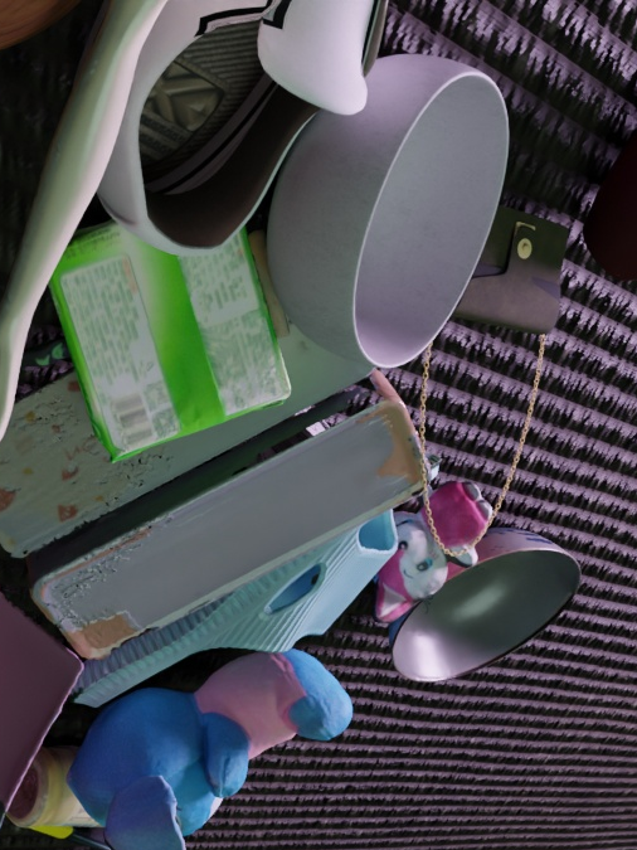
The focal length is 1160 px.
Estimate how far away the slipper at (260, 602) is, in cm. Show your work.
Edges: (74, 703), (399, 538)
True size across the line of sight: about 22.2 cm
Size in the image = sqrt((399 - 74)^2 + (703 - 538)^2) = 364 px
Depth = focal length * true size / size in the image = 1160 * 22.2 / 364 = 70.7 cm
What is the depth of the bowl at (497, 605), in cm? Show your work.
Edges: (411, 680), (553, 541)
True size across the line of sight: about 14.1 cm
Size in the image = sqrt((553 - 411)^2 + (680 - 541)^2) = 199 px
Depth = focal length * true size / size in the image = 1160 * 14.1 / 199 = 82.2 cm
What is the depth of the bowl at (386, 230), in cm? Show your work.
Edges: (445, 58), (326, 351)
True size across the line of sight: about 13.9 cm
Size in the image = sqrt((445 - 326)^2 + (351 - 58)^2) = 316 px
Depth = focal length * true size / size in the image = 1160 * 13.9 / 316 = 51.0 cm
